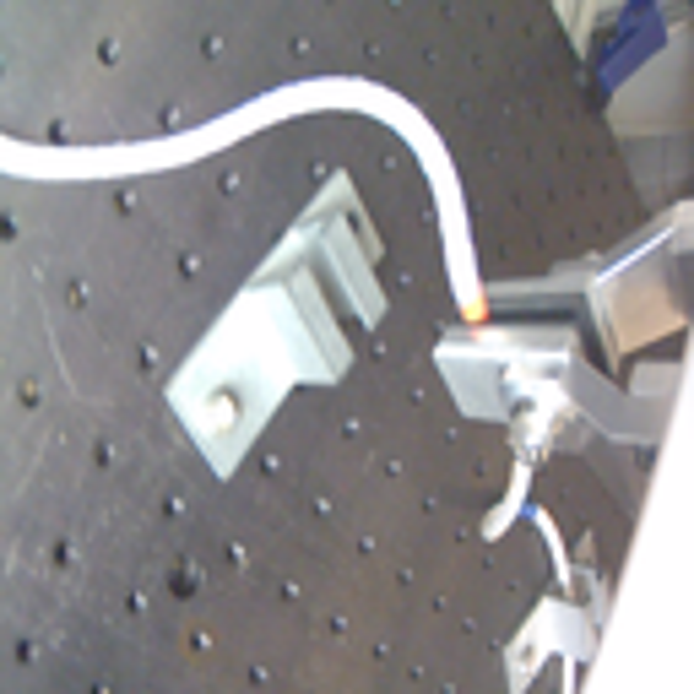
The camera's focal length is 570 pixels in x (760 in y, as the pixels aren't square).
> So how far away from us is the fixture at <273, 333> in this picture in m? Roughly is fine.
0.18 m
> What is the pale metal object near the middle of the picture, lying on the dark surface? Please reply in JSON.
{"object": "metal bracket"}
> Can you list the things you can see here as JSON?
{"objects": ["dark surface with a grid of holes", "thick white cable", "pale metal bracket", "metal gripper parts", "thin white cable", "small metal bracket", "blue object"]}
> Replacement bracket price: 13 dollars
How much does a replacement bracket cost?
A replacement bracket costs 13 dollars.
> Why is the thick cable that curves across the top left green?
It isn't green; it's white.
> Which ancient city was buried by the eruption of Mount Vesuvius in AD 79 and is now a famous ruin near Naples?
Pompeii
